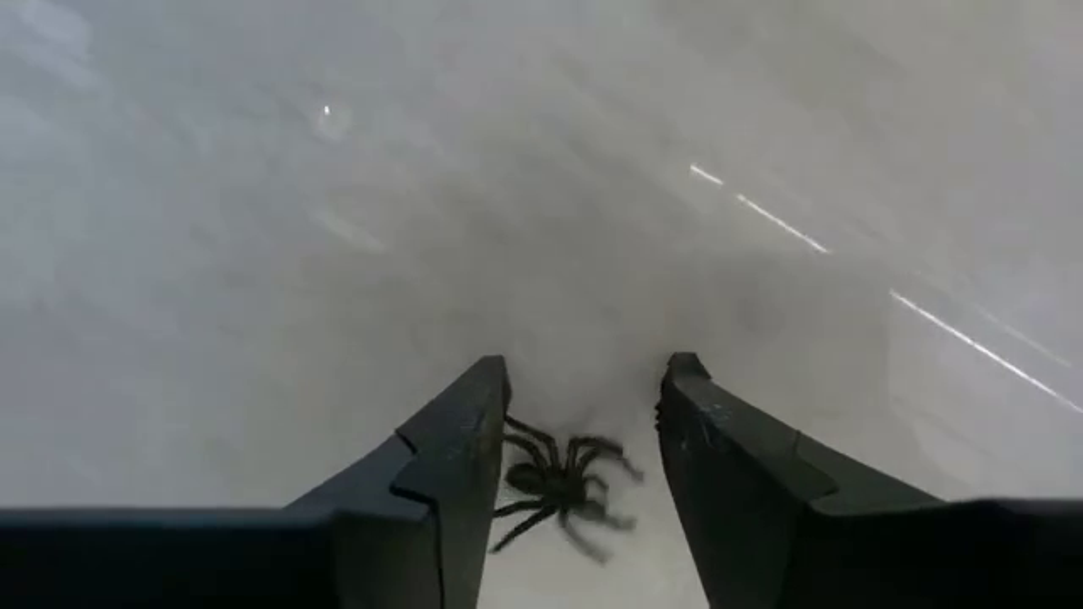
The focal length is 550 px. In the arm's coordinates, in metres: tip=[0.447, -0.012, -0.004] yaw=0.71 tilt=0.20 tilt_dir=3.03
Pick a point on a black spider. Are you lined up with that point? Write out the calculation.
Black spider: pixel (544, 479)
Spot straight below the gripper: (593, 398)
Gap right in the picture: about -0.009 m
Gap up in the picture: about -0.016 m
Picture right, in the arm's axes = (cos(yaw), sin(yaw)) = (cos(0.71), sin(0.71)) = (0.758, 0.652)
Picture up, in the arm's axes = (-sin(yaw), cos(yaw)) = (-0.652, 0.758)
Move = gap right * picture right + gap up * picture up = -0.009 * (0.758, 0.652) + (-0.016) * (-0.652, 0.758) = (0.004, -0.018) m
Goal = tip + move = (0.447, -0.012) + (0.004, -0.018) = (0.451, -0.030) m
Distance to move = sqrt(0.004^2 + (-0.018)^2) = 0.018 m
Lined up (within 0.02 m)? 0.018 < 0.02, so yes
